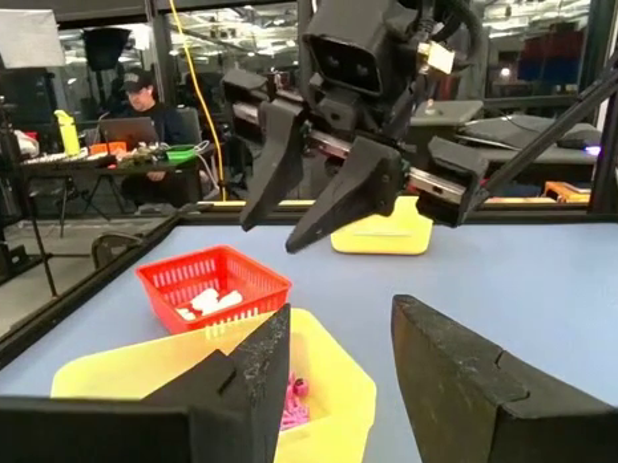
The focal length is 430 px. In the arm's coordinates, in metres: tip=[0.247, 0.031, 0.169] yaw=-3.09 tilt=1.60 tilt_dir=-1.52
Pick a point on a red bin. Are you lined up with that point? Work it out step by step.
Red bin: at (168, 281)
Where the gripper would land if it went straight down: below the image
Gap right in the image ≈ -0.158 m
Gap up in the image ≈ 0.358 m
Image right, in the arm's axes = (cos(yaw), sin(yaw)) = (cos(-3.09), sin(-3.09)) = (-0.999, -0.052)
Image up, in the arm's axes = (-sin(yaw), cos(yaw)) = (0.052, -0.999)
Move = gap right · image right + gap up · image up = -0.158 · (-0.999, -0.052) + 0.358 · (0.052, -0.999) = (0.176, -0.349) m
Goal = tip + move = (0.247, 0.031) + (0.176, -0.349) = (0.423, -0.318) m
Length of the move = √(0.176² + (-0.349)²) = 0.391 m
Lined up (within 0.02 m)? 0.391 ≥ 0.02, so no
